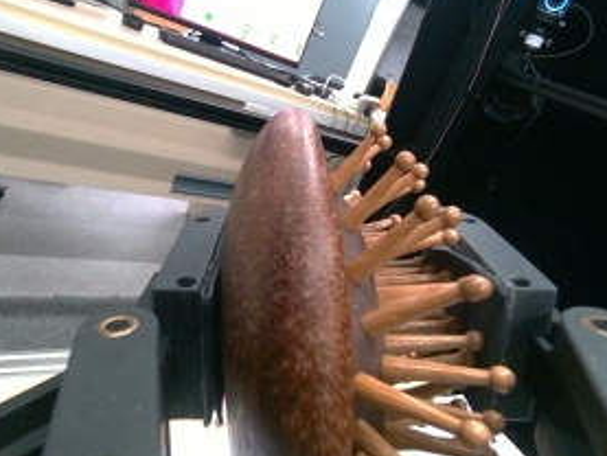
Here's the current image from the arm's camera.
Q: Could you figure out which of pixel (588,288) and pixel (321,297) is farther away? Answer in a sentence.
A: Of pixel (588,288) and pixel (321,297), the more distant from the viewpoint is pixel (588,288).
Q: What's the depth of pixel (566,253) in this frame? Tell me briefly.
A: By my estimate, pixel (566,253) is 123.4 centimeters from the camera.
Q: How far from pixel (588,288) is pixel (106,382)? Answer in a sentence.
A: A straight line from pixel (106,382) to pixel (588,288) would be 134.4 centimeters long.
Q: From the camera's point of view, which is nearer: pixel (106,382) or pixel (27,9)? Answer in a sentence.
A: Between pixel (106,382) and pixel (27,9), the one more in the foreground is pixel (106,382).
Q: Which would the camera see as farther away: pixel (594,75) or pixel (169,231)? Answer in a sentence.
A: Of the two, pixel (594,75) and pixel (169,231), the farther is pixel (169,231).
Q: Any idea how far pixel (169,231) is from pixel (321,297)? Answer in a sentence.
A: The vector from pixel (169,231) to pixel (321,297) has a length of 193.7 centimeters.
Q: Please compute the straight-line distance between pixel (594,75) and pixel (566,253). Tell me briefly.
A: The distance separating pixel (594,75) and pixel (566,253) is roughly 44.5 centimeters.
